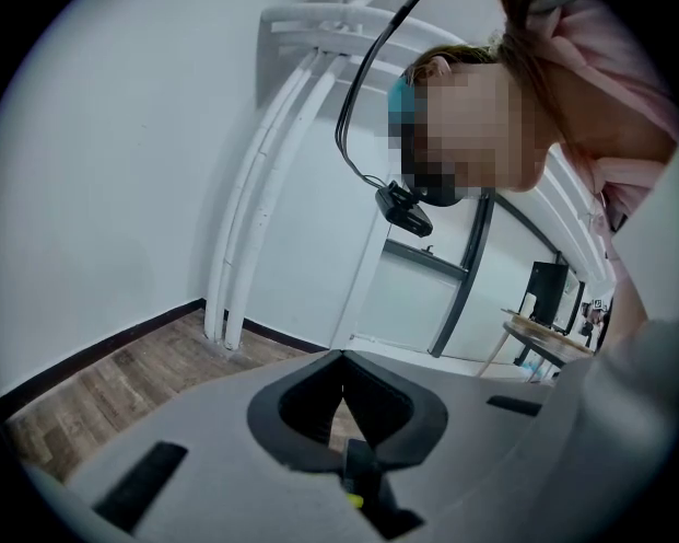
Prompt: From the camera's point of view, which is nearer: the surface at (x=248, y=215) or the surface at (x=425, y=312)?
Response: The surface at (x=248, y=215).

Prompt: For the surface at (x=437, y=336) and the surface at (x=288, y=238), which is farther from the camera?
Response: The surface at (x=437, y=336).

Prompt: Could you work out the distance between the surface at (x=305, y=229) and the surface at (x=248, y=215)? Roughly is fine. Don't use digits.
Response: Three hundred twenty-eight millimetres.

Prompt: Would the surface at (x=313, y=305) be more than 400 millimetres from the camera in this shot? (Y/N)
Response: Y.

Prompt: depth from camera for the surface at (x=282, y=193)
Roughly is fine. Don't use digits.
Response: Nine hundred thirteen millimetres.

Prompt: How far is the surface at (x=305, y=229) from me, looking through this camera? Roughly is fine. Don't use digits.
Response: Nine hundred forty-seven millimetres.

